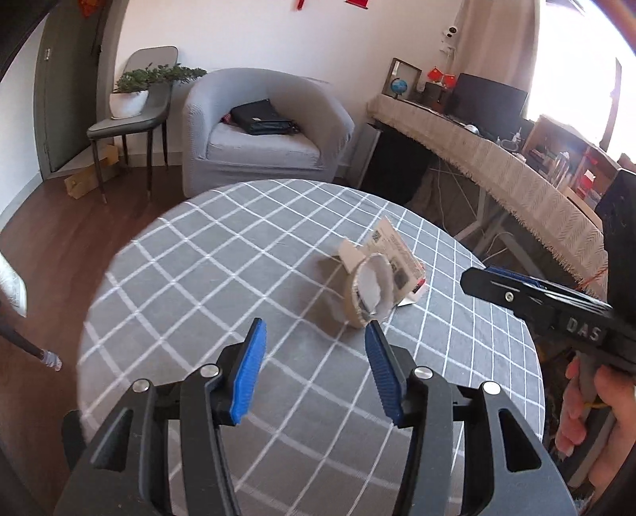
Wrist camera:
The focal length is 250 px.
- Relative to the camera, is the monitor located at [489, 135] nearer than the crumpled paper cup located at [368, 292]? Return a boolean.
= False
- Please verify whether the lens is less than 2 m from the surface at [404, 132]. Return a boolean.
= True
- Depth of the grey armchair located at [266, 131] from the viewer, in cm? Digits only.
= 97.5
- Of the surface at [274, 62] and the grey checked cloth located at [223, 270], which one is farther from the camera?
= surface at [274, 62]
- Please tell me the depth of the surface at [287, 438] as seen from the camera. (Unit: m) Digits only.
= 0.115
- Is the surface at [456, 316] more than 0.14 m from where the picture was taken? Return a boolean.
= True
